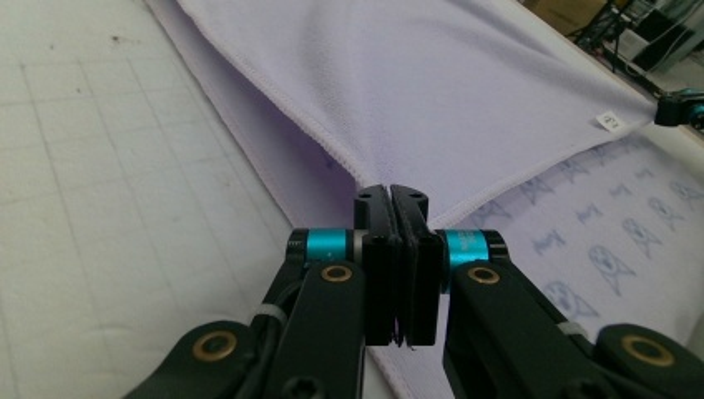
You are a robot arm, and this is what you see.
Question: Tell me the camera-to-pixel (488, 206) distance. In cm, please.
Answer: Approximately 20.0 cm

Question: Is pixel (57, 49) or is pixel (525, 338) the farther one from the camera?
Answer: Pixel (57, 49)

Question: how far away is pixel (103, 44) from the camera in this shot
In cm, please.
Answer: Approximately 17.5 cm

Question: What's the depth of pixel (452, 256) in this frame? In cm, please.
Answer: Approximately 8.0 cm

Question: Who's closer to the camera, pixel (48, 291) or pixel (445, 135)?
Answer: Pixel (48, 291)

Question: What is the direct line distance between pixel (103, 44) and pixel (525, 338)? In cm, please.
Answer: Approximately 21.4 cm

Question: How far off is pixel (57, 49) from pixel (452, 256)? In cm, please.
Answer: Approximately 19.4 cm

